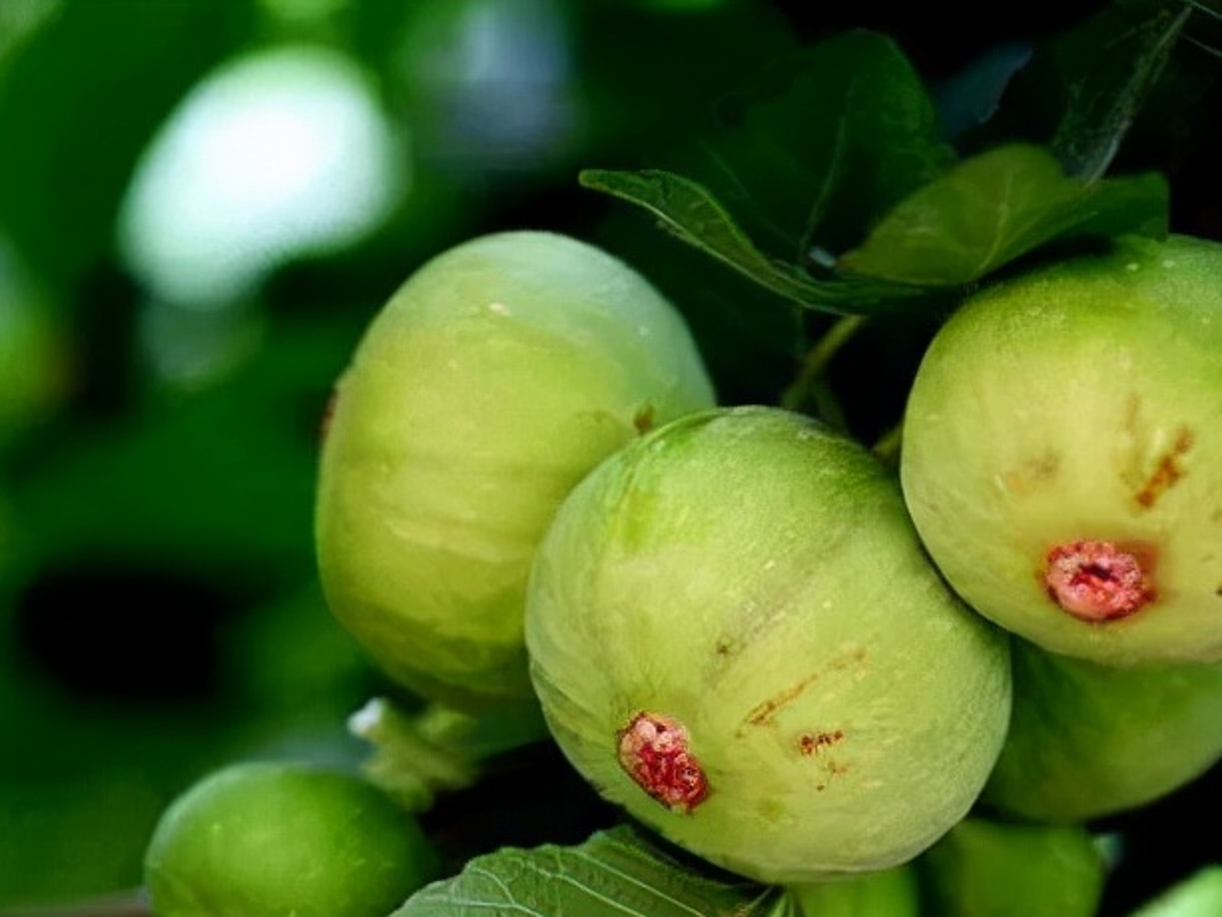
[request] What is the true length of the fig at column 483, row 447, not its size in pixels in cm?
[reply] 4.9 cm
[request] How wide do my fingers need to spread to hold the green fig at column 762, row 652 in cm?
[reply] 4.8 cm
[request] What's the depth of the fig at column 483, row 447 in this frame in cm?
[reply] 30.5 cm
